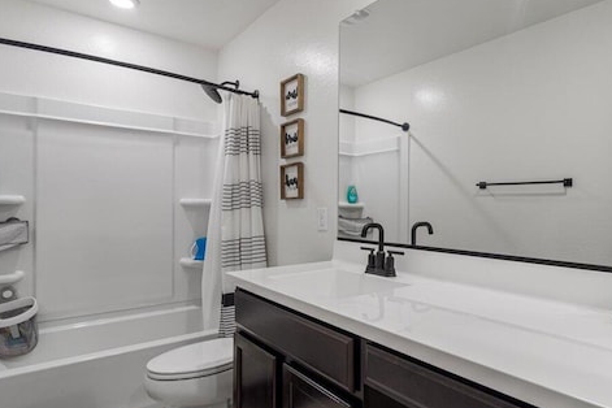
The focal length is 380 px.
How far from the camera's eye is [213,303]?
2423mm

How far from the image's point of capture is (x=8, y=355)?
2.46m

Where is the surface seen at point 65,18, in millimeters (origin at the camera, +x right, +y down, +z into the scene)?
(-1618, -1264, 2777)

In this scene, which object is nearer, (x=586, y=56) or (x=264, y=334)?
(x=586, y=56)

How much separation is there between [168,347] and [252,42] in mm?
2097

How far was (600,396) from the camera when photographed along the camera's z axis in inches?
20.0

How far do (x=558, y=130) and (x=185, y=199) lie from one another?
9.02 ft

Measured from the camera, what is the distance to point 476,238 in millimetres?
1294

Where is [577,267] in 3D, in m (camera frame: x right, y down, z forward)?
(0.79, 0.18, 1.01)

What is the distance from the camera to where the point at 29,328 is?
8.30ft

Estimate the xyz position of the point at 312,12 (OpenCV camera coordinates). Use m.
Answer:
(0.05, -1.07, 2.11)

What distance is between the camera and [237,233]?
2370mm

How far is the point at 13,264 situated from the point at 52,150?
30.6 inches

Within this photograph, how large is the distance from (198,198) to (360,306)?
2470 millimetres

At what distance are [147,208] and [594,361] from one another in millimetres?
3002

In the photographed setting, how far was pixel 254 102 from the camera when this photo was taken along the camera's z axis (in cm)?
250

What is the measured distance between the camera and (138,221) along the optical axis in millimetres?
3032

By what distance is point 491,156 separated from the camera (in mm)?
1263

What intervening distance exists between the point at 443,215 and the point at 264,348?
84cm

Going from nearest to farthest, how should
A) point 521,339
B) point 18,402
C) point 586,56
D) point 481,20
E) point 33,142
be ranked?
point 521,339, point 586,56, point 481,20, point 18,402, point 33,142

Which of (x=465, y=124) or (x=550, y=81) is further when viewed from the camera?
(x=465, y=124)

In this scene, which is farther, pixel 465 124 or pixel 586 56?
pixel 465 124

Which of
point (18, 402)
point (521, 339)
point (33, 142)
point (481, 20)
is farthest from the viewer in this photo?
point (33, 142)
